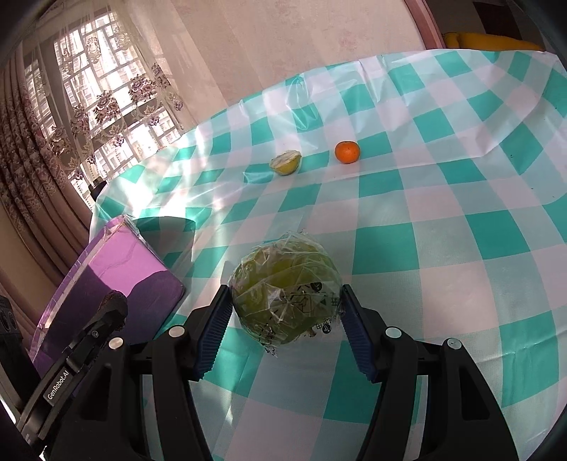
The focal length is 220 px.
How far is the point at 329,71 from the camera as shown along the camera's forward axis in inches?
13.44

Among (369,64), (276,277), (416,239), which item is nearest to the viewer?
(276,277)

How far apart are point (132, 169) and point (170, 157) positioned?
4.64 inches

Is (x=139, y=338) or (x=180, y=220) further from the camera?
(x=180, y=220)

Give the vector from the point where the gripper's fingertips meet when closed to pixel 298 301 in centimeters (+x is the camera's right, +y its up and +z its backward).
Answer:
(0.5, 0.8, 3.8)

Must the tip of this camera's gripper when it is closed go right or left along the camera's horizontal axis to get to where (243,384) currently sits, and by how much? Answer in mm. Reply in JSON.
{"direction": "left", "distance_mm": 33}

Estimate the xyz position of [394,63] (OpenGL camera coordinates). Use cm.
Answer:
(20.4, 32.1, -27.5)

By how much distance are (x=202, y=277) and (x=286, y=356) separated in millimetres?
169

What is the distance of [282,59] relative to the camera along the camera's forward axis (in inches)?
28.93

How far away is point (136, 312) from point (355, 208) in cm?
28.1

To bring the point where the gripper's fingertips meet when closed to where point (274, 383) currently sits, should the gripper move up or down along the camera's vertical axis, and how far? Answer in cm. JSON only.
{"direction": "down", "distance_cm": 6.8}

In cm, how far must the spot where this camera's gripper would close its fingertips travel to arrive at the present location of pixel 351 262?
8.1

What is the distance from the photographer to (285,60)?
2.407 ft

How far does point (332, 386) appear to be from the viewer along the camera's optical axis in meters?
0.113

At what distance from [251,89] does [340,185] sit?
0.896 meters

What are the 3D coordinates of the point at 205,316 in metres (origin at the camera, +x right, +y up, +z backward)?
(-0.035, -0.036, -0.088)

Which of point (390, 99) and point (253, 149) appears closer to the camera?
point (390, 99)

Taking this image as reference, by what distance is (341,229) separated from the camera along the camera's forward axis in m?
0.223

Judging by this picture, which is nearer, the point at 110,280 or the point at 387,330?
the point at 387,330

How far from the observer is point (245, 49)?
0.775 meters

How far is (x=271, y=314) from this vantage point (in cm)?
9.0

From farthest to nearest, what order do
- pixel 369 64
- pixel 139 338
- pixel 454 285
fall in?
pixel 369 64
pixel 139 338
pixel 454 285

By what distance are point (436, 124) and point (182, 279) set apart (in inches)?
17.98

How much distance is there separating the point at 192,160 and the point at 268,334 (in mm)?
521

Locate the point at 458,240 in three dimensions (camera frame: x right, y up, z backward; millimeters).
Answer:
(148, -4, -145)

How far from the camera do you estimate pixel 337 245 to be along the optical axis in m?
0.208

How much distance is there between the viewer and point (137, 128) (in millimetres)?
929
